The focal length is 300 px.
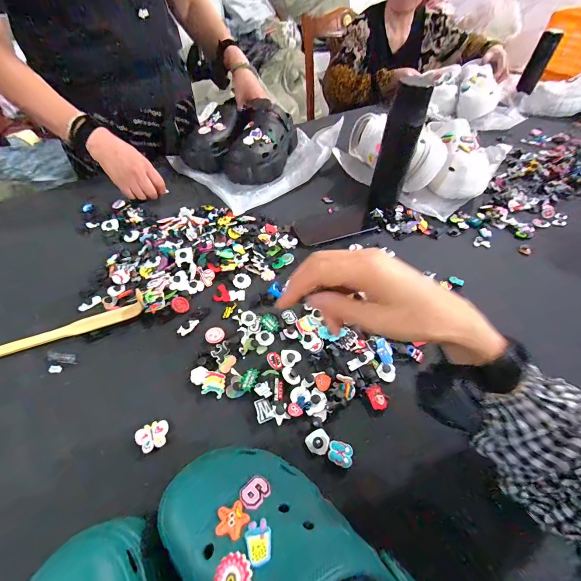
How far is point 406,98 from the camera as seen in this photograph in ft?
1.64

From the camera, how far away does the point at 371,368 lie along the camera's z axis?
1.320 ft

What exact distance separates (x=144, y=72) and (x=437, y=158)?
0.64 m

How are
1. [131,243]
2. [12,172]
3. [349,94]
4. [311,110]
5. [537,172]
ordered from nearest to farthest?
[131,243] < [537,172] < [349,94] < [311,110] < [12,172]

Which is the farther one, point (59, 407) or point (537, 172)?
point (537, 172)

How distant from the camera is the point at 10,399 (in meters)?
0.37

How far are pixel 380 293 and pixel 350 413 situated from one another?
0.666 ft

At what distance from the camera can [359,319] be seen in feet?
0.75

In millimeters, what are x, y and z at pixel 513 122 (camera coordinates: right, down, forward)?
(669, -504, 900)

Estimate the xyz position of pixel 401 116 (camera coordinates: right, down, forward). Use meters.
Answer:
(0.197, -0.308, 0.530)

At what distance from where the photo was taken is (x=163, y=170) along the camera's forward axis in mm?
705

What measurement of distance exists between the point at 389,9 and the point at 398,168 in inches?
34.54

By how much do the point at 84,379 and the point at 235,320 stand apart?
20.8 cm

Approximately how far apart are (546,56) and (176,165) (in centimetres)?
120.7

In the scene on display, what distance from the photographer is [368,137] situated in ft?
2.15

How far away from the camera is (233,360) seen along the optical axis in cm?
40.7

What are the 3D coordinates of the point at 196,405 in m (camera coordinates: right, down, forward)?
(-0.116, 0.142, 0.370)

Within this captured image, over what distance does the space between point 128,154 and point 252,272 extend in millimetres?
335

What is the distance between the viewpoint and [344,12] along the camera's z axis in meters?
1.29

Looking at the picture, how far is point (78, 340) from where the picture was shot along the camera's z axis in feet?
1.37

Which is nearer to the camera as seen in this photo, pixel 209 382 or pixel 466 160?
pixel 209 382

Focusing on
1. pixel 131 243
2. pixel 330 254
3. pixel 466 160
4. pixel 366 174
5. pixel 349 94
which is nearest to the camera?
pixel 330 254

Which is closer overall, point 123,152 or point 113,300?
point 113,300
